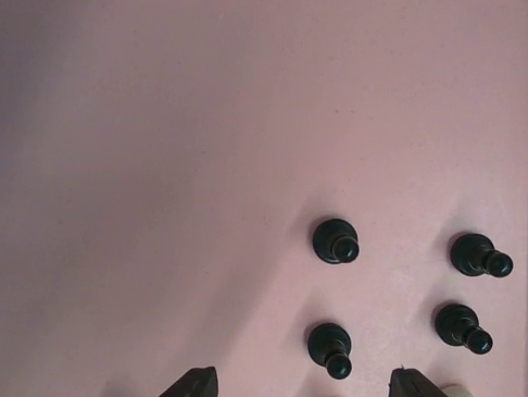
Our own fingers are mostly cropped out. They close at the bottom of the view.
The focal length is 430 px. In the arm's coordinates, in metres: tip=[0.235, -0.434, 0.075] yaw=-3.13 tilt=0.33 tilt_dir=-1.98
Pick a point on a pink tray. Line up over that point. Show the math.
Pink tray: at (160, 133)
Spot straight below the gripper: (283, 316)
Offset right in the picture ≈ -0.040 m
Offset up in the picture ≈ 0.064 m
Picture right, in the arm's axes = (cos(yaw), sin(yaw)) = (cos(-3.13), sin(-3.13)) = (-1.000, -0.012)
Picture up, in the arm's axes = (-sin(yaw), cos(yaw)) = (0.012, -1.000)
Move = offset right * picture right + offset up * picture up = -0.040 * (-1.000, -0.012) + 0.064 * (0.012, -1.000) = (0.041, -0.064) m
Goal = tip + move = (0.235, -0.434) + (0.041, -0.064) = (0.276, -0.498) m
Distance to move = sqrt(0.041^2 + (-0.064)^2) = 0.076 m
Already lined up (within 0.02 m)? 0.076 >= 0.02, so no
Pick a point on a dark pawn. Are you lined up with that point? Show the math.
Dark pawn: at (474, 255)
Spot straight below the gripper: (283, 316)
Offset right in the picture ≈ 0.066 m
Offset up in the picture ≈ 0.022 m
Picture right, in the arm's axes = (cos(yaw), sin(yaw)) = (cos(-3.13), sin(-3.13)) = (-1.000, -0.012)
Picture up, in the arm's axes = (-sin(yaw), cos(yaw)) = (0.012, -1.000)
Move = offset right * picture right + offset up * picture up = 0.066 * (-1.000, -0.012) + 0.022 * (0.012, -1.000) = (-0.066, -0.023) m
Goal = tip + move = (0.235, -0.434) + (-0.066, -0.023) = (0.169, -0.457) m
Distance to move = sqrt((-0.066)^2 + (-0.023)^2) = 0.070 m
Lined up (within 0.02 m)? 0.070 >= 0.02, so no
